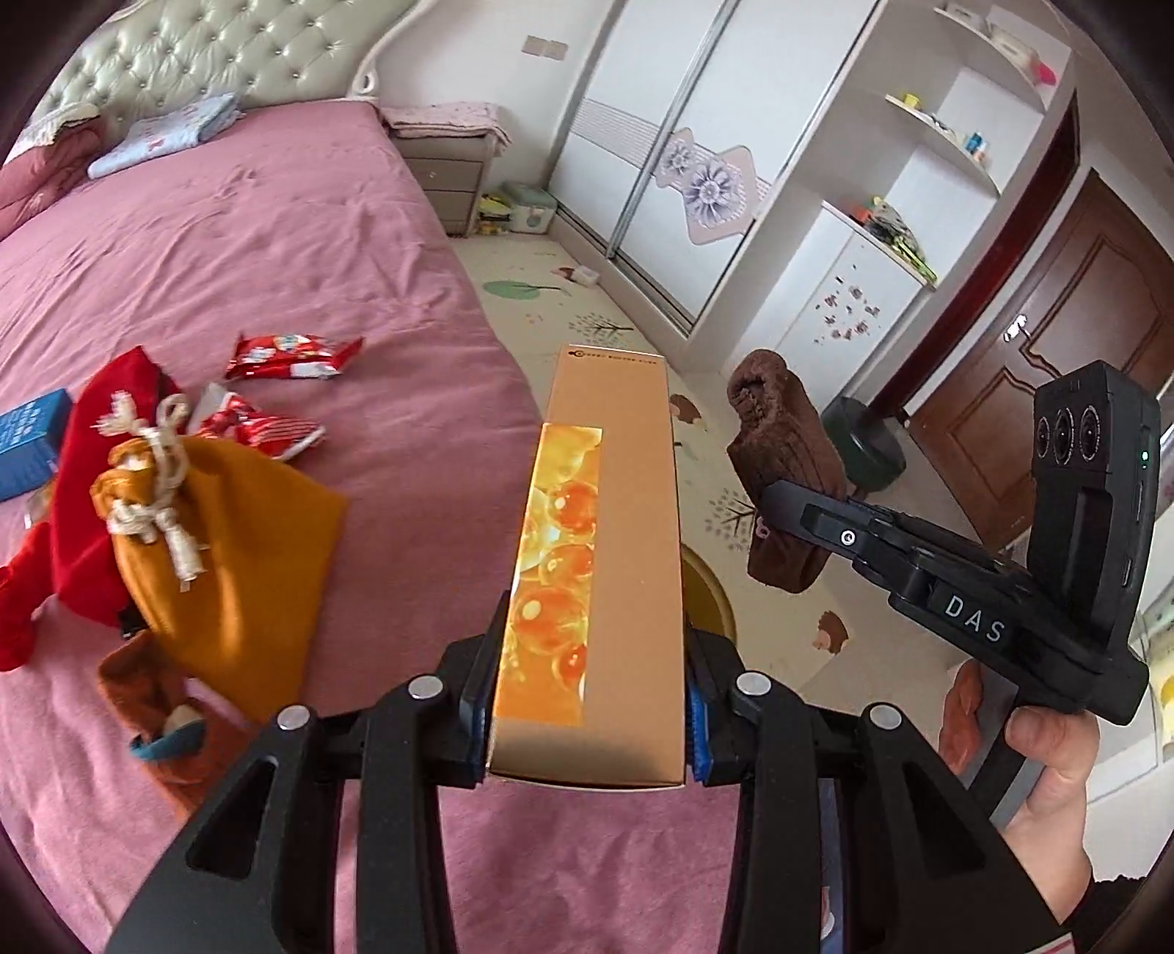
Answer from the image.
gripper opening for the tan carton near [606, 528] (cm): 3.4
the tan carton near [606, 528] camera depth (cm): 9.8
